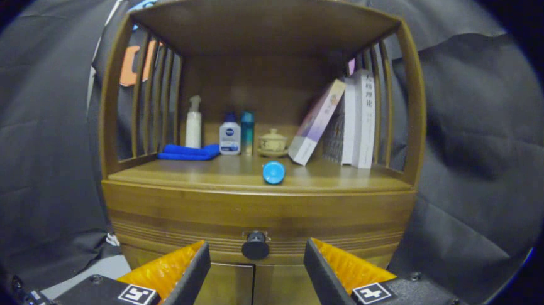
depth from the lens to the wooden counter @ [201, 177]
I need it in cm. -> 31.1 centimeters
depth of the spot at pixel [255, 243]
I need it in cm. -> 21.5 centimeters
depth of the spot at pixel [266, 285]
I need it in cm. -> 27.4 centimeters
